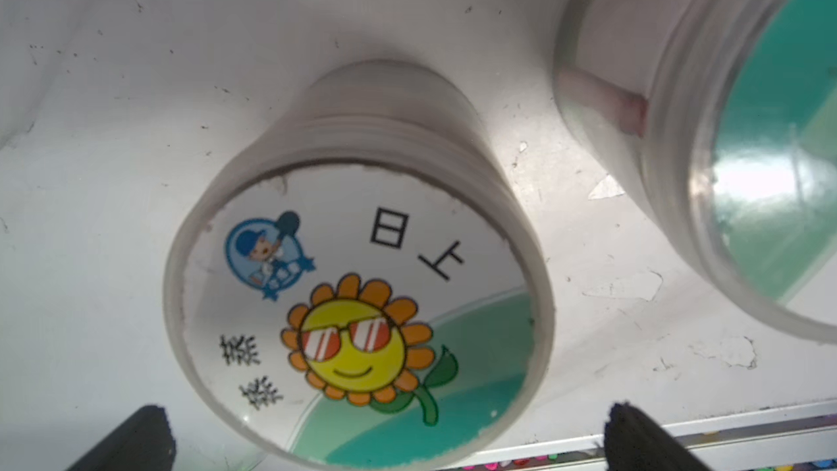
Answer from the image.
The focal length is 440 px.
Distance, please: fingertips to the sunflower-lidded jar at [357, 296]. 1.2 inches
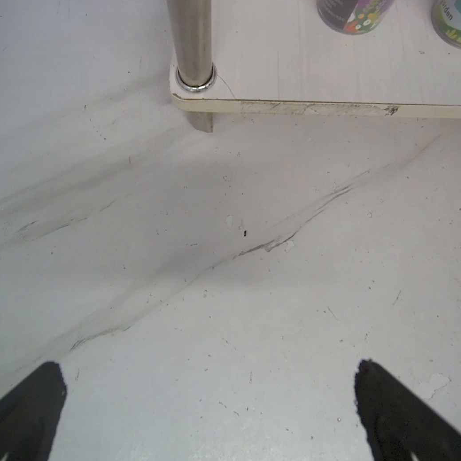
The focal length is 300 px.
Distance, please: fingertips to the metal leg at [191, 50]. 6.8 inches
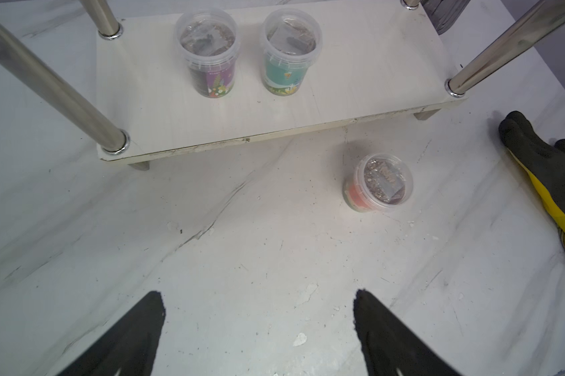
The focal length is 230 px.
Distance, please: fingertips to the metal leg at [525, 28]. 14.6 inches
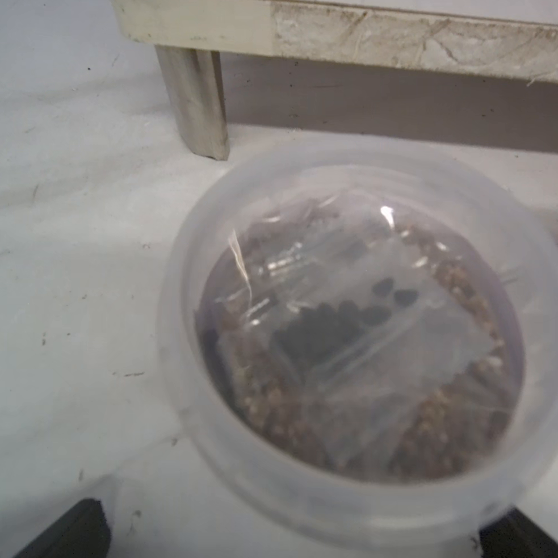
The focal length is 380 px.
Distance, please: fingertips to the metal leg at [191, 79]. 5.7 inches
